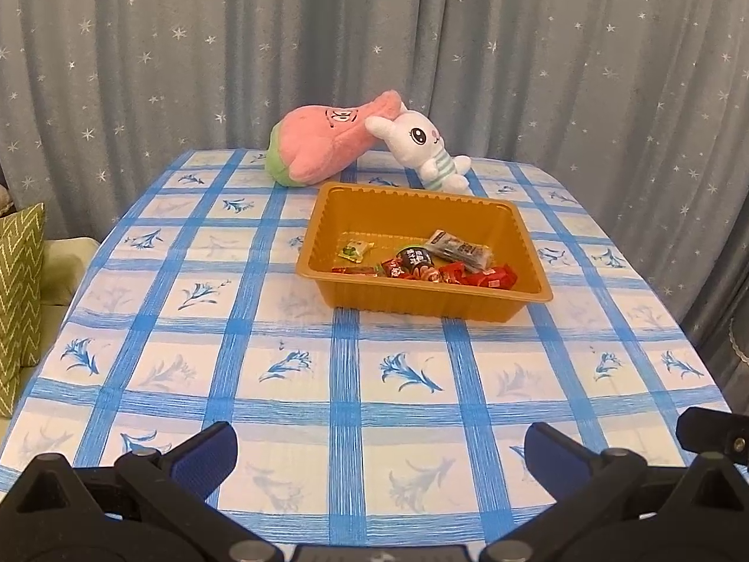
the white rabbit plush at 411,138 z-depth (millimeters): 637
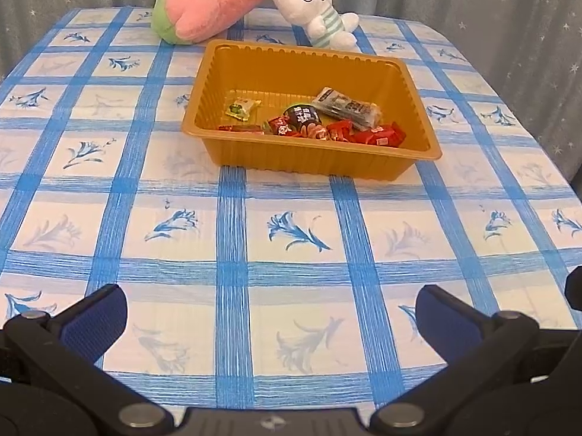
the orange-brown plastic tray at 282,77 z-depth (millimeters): 591
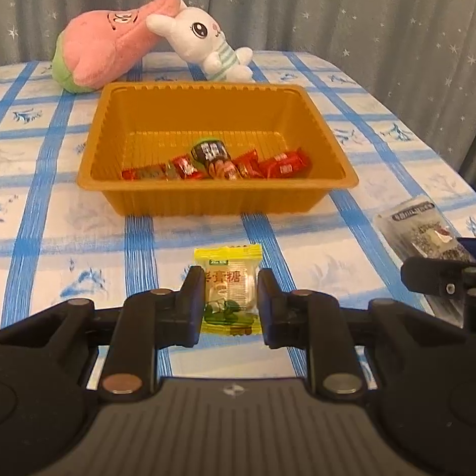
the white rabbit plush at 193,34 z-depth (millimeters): 545
